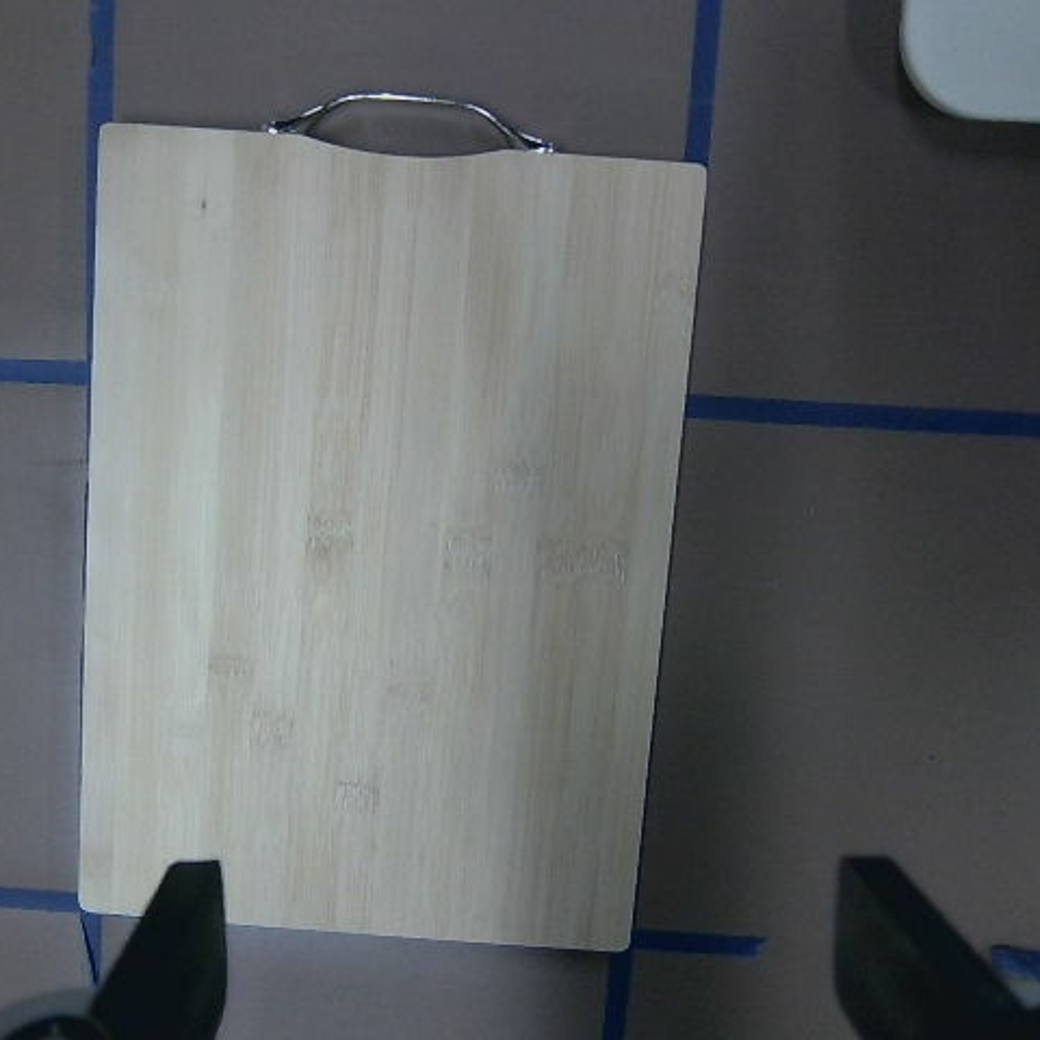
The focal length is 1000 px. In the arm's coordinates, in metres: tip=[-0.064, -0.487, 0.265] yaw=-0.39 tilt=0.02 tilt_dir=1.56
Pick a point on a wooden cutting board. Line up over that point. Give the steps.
Wooden cutting board: pixel (386, 380)
Where the gripper would land: (483, 603)
Gap right in the picture ≈ -0.037 m
Gap up in the picture ≈ 0.094 m
Picture right, in the arm's axes = (cos(yaw), sin(yaw)) = (cos(-0.39), sin(-0.39)) = (0.925, -0.380)
Picture up, in the arm's axes = (-sin(yaw), cos(yaw)) = (0.380, 0.925)
Move = gap right × picture right + gap up × picture up = -0.037 × (0.925, -0.380) + 0.094 × (0.380, 0.925) = (0.001, 0.101) m
Goal = tip + move = (-0.064, -0.487) + (0.001, 0.101) = (-0.063, -0.386) m
Length of the move = √(0.001² + 0.101²) = 0.101 m
Already lined up (within 0.02 m)? 0.101 ≥ 0.02, so no
